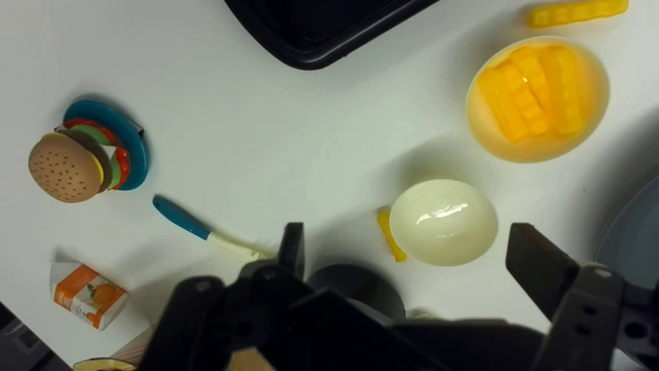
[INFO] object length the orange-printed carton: 96 millimetres
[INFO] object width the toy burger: 98 millimetres
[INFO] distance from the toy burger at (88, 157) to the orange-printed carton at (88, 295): 225 millimetres
